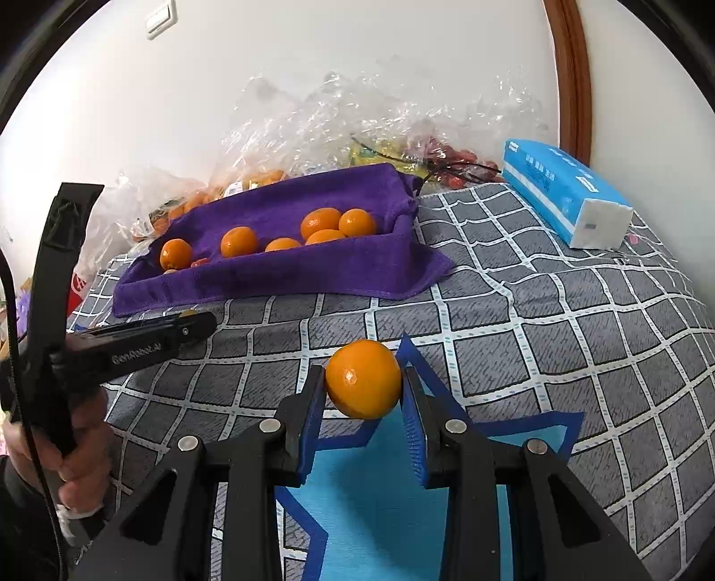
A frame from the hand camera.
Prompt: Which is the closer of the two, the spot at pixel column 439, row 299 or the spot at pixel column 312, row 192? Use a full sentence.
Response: In the depth comparison of the spot at pixel column 439, row 299 and the spot at pixel column 312, row 192, the closer one is the spot at pixel column 439, row 299.

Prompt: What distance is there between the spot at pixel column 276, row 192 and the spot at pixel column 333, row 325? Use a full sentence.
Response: The spot at pixel column 276, row 192 and the spot at pixel column 333, row 325 sit about 11.0 inches from each other.

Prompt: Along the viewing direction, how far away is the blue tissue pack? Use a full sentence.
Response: The blue tissue pack appears at a camera distance of 7.3 inches.

